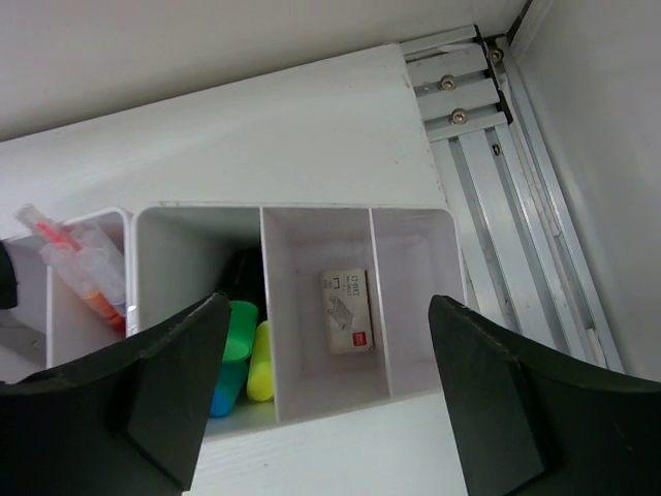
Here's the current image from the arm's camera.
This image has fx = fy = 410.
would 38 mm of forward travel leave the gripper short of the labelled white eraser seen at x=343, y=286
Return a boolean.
True
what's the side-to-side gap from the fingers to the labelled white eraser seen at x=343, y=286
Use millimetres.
Right: 11 mm
